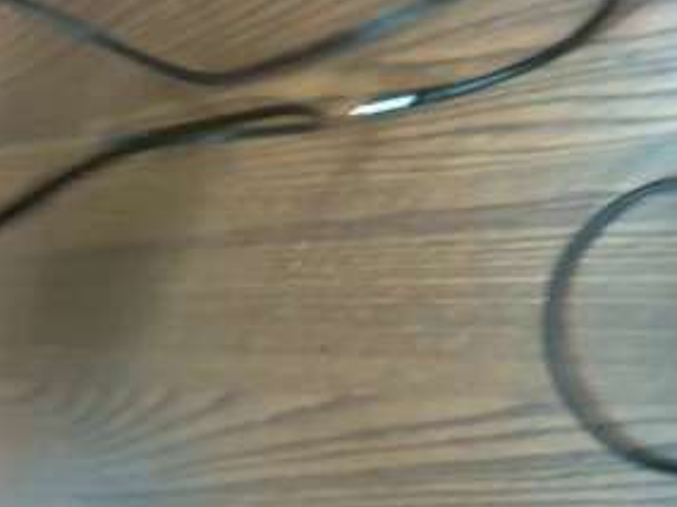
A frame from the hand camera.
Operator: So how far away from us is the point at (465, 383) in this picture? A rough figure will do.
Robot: The distance from the camera to the point at (465, 383) is 36 cm.
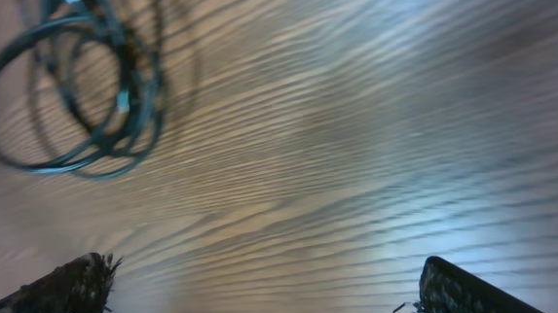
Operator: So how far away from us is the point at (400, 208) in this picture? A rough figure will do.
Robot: The distance from the camera to the point at (400, 208) is 18 cm.
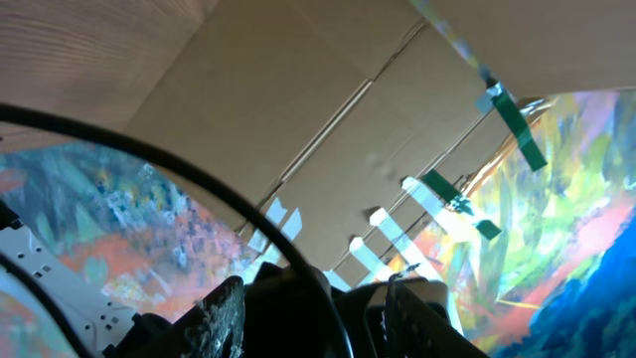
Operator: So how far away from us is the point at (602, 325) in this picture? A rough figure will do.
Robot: The distance from the camera to the point at (602, 325) is 113 cm.
